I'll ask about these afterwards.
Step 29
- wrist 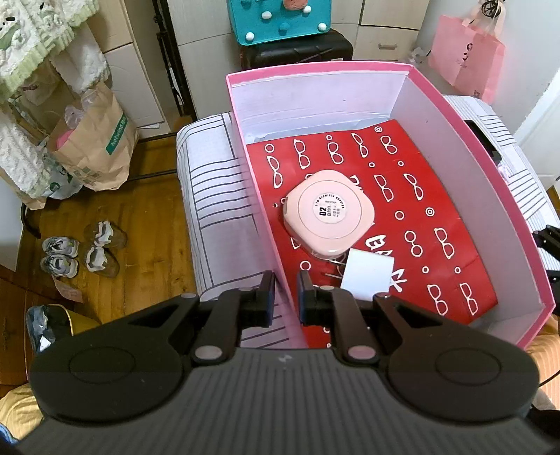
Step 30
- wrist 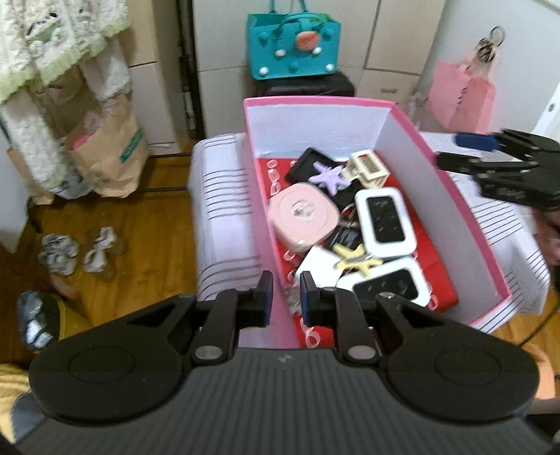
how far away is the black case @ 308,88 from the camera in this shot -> approx. 80.3 cm
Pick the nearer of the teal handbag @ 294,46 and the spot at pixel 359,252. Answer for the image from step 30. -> the spot at pixel 359,252
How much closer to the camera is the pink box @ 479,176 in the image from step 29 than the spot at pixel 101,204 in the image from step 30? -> 89.7 cm
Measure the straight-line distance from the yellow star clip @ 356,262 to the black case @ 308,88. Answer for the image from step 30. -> approx. 72.8 cm
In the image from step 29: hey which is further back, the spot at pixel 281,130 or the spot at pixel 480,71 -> the spot at pixel 480,71
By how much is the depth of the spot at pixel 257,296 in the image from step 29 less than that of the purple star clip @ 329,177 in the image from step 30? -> 21.4 cm
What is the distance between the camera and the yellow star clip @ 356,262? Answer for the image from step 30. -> approx. 25.6 cm
